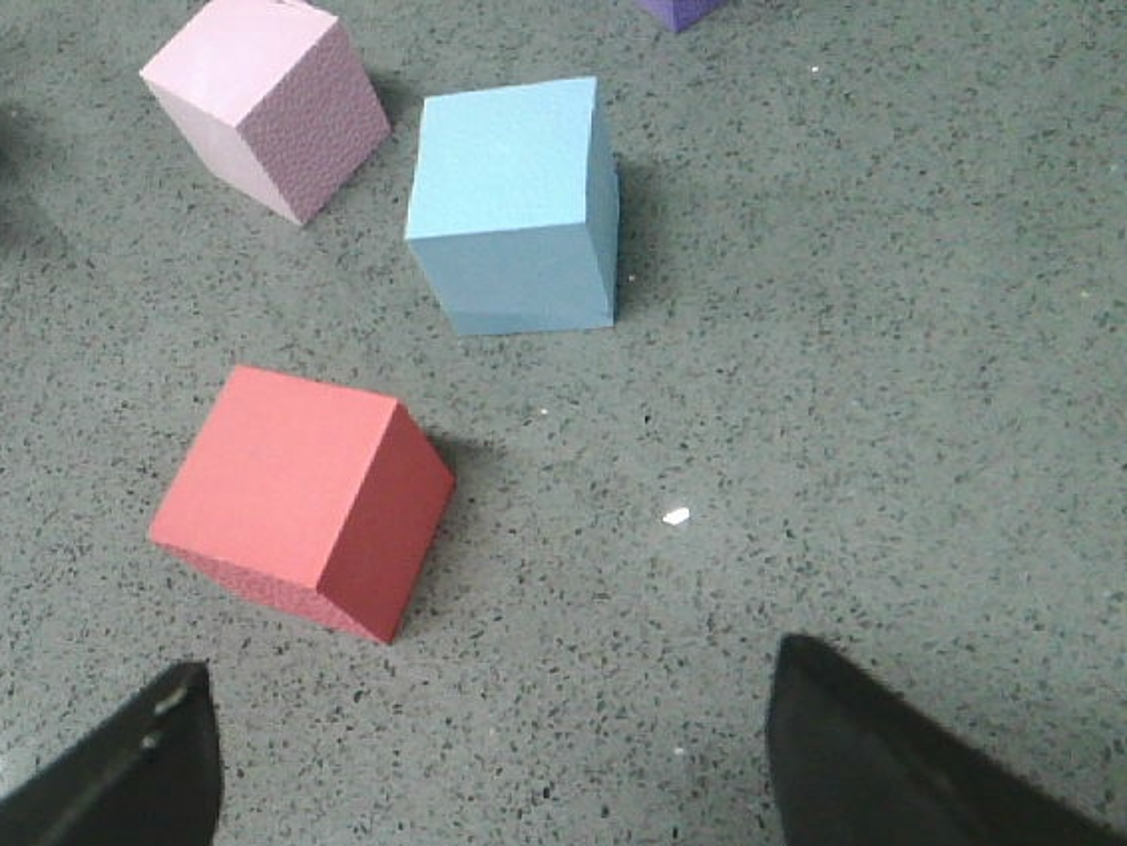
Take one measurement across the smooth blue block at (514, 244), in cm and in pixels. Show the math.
True span ~ 8.2 cm
Edge pixels: (505, 88), (519, 331)
Apparent span = sqrt((519 - 505)**2 + (331 - 88)**2) = 243 px
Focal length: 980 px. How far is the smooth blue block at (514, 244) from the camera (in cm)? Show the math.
Depth = focal length * true span / apparent span = 980 * 8.2 / 243 = 33.1 cm
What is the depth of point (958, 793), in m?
0.079
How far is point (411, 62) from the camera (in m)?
0.440
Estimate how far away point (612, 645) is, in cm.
30.3
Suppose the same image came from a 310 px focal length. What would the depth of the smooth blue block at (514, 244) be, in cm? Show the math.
Depth = focal length * true span / apparent span = 310 * 8.2 / 243 = 10.5 cm
